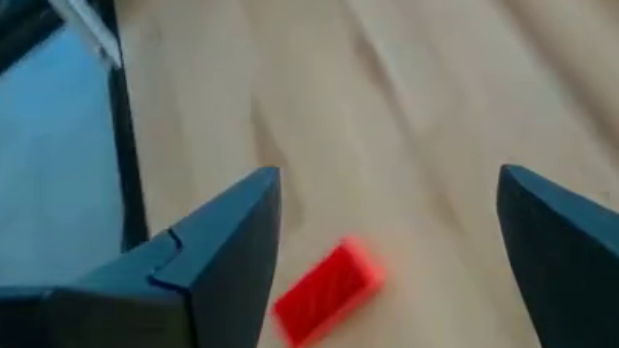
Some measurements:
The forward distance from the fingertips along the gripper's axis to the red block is 138 millimeters.
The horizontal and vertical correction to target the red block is 11 millimeters to the left and 140 millimeters down.
